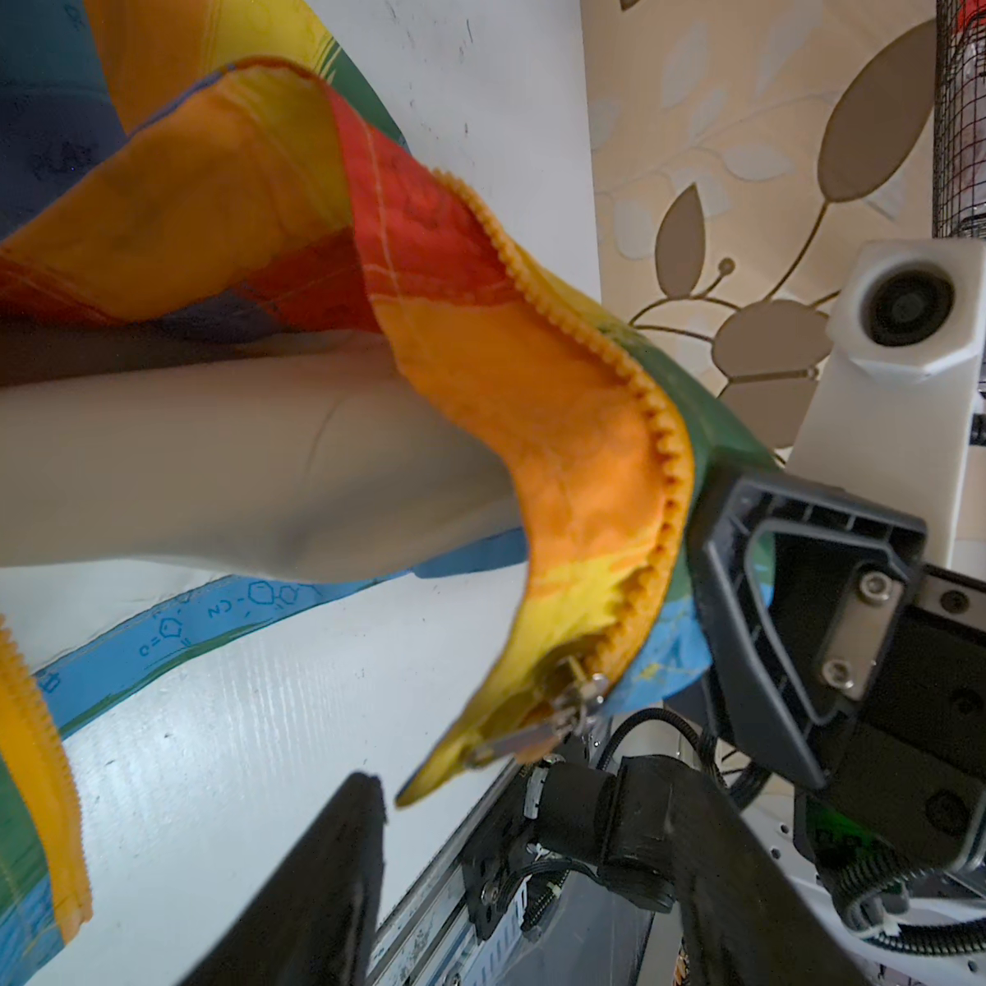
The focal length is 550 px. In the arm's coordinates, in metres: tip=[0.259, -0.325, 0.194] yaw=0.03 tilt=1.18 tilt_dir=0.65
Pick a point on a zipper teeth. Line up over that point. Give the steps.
Zipper teeth: pixel (628, 631)
Spot straight below the gripper: (26, 698)
Error right in the image: about -0.002 m
Error up in the image: about 0.029 m
Image right, in the arm's axes = (cos(yaw), sin(yaw)) = (cos(0.03), sin(0.03)) = (1.000, 0.030)
Image up, in the arm's axes = (-sin(yaw), cos(yaw)) = (-0.030, 1.000)
Move = error right * image right + error up * image up = -0.002 * (1.000, 0.030) + 0.029 * (-0.030, 1.000) = (-0.003, 0.029) m
Target = tip + move = (0.259, -0.325) + (-0.003, 0.029) = (0.256, -0.296) m
Length of the move = sqrt((-0.003)^2 + 0.029^2) = 0.029 m
Already lined up (within 0.02 m)? 0.029 >= 0.02, so no
